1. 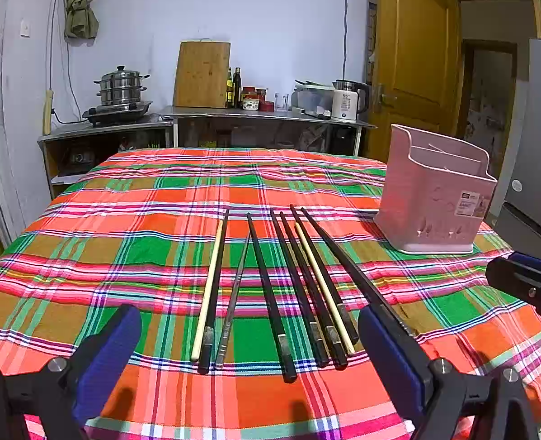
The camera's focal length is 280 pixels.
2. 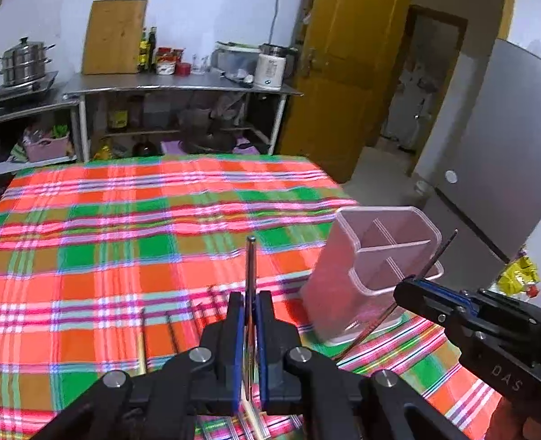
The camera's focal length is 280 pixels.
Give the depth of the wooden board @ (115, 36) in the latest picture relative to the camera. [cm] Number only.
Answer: 104.1
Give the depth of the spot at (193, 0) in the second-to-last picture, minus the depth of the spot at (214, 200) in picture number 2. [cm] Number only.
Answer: 80.4
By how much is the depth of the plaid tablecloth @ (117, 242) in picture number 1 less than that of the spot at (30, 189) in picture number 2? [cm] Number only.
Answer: 12.2
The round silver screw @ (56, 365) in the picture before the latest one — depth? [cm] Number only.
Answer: 5.6
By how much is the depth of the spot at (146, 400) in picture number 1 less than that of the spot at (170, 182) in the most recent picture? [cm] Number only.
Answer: 38.1
